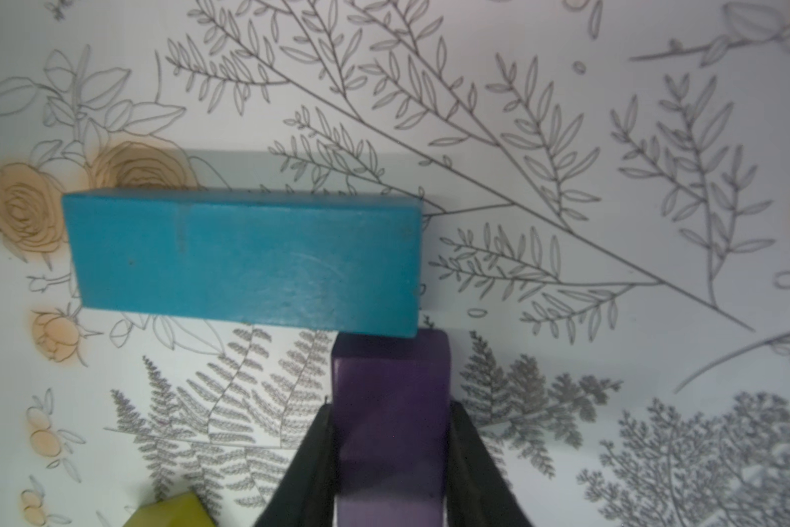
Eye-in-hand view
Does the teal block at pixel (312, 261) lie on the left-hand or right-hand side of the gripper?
left

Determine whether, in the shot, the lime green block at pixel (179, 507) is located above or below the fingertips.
below

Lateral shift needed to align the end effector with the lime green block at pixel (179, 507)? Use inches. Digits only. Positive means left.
2.8

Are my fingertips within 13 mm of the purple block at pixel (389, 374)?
no

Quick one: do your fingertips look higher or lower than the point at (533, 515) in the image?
higher

